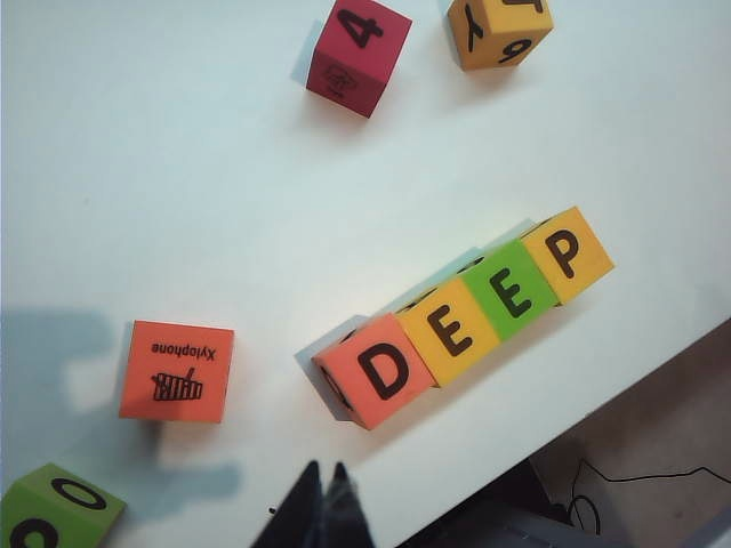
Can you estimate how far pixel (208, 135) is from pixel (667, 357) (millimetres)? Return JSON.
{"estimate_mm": 384}
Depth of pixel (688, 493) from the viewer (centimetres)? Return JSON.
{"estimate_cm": 126.6}
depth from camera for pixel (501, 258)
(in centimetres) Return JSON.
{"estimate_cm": 33.5}
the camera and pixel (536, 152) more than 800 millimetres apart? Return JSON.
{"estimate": false}
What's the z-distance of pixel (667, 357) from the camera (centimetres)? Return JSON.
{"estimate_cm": 41.2}
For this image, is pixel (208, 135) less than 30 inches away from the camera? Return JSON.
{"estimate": true}
